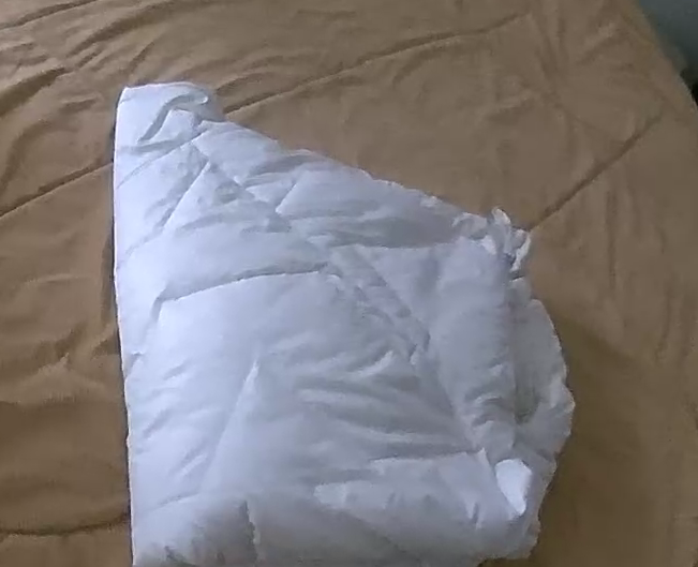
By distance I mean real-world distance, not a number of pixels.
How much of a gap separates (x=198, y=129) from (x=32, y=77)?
0.264m

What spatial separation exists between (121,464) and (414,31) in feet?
2.411

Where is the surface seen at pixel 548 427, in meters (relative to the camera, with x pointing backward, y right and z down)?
(-0.450, 0.145, 0.092)

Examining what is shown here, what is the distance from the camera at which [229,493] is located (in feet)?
1.094

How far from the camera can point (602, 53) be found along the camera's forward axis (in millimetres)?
1098

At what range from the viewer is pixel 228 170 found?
478mm

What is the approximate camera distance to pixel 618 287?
0.709 metres

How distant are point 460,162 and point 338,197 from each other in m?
0.306

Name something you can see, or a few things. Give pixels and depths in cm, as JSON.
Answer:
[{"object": "white quilted duvet", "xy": [328, 362], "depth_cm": 39.2}]

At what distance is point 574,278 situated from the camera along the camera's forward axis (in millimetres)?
688

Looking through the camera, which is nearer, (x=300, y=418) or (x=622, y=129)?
(x=300, y=418)

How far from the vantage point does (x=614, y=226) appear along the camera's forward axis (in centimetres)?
77.6

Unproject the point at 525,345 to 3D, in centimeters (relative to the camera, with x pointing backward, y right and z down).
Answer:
(-48.9, 13.5, 4.0)

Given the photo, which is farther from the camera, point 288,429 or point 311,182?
point 311,182

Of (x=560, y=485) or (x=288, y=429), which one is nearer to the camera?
(x=288, y=429)

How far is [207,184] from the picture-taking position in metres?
0.468

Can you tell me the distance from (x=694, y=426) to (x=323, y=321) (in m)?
0.465

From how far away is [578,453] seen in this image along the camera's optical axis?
0.551 meters
